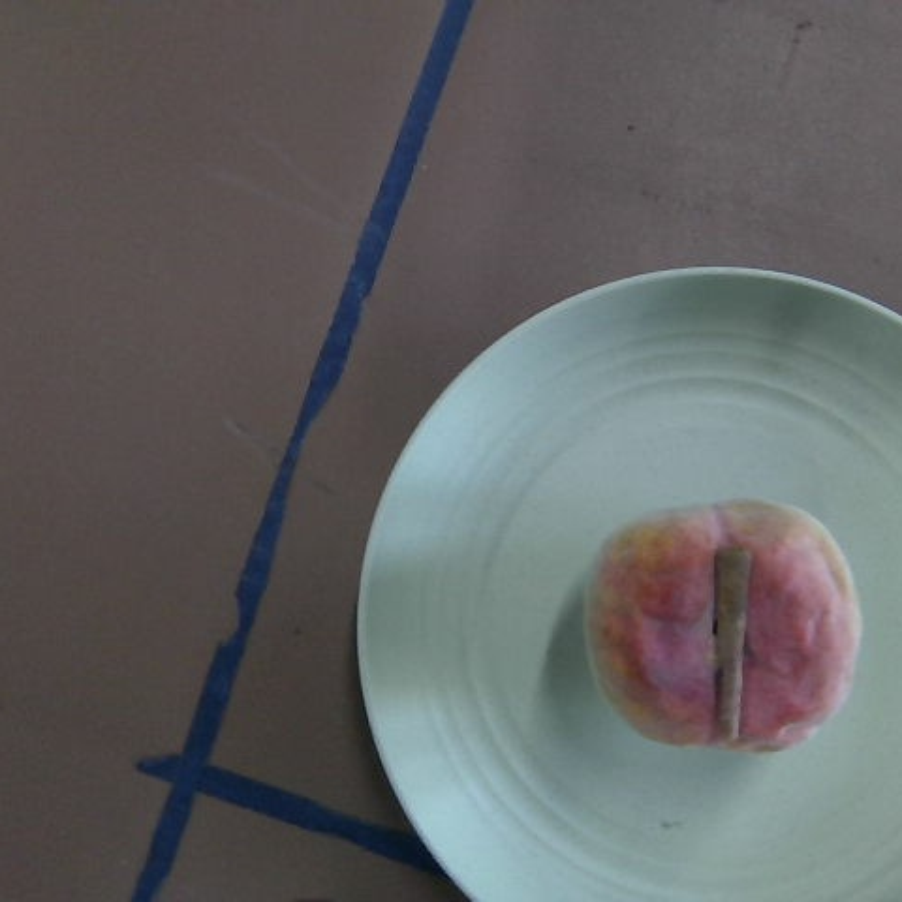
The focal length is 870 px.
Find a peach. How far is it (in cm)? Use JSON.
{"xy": [720, 609], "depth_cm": 23.0}
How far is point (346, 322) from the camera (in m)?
0.32
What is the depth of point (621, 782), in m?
0.29
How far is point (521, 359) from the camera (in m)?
0.29
